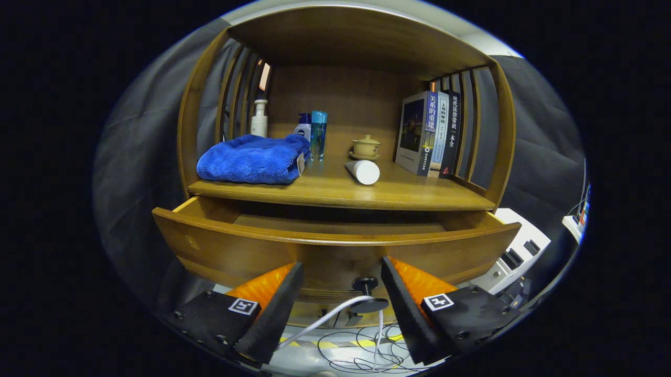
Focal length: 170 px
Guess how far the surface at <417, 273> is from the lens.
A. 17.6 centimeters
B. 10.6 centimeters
B. 10.6 centimeters

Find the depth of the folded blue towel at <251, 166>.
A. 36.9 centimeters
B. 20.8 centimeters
B. 20.8 centimeters

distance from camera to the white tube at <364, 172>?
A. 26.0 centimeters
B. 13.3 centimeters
A. 26.0 centimeters

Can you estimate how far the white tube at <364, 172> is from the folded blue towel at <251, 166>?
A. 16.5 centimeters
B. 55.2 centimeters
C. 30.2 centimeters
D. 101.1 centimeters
A. 16.5 centimeters

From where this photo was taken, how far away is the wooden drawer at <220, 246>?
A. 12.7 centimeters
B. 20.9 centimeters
A. 12.7 centimeters

